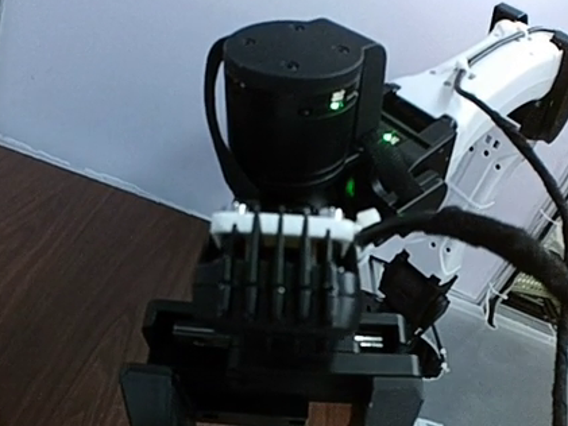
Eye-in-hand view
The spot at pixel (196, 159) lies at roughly 72.7 cm from the camera.
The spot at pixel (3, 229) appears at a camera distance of 51.6 cm.
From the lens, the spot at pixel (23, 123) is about 72.4 cm away.
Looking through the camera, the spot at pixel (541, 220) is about 70.6 cm away.
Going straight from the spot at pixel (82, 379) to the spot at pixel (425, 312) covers 38.7 cm.
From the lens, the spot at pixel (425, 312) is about 51.4 cm away.
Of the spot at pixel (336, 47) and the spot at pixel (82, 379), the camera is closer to the spot at pixel (336, 47).
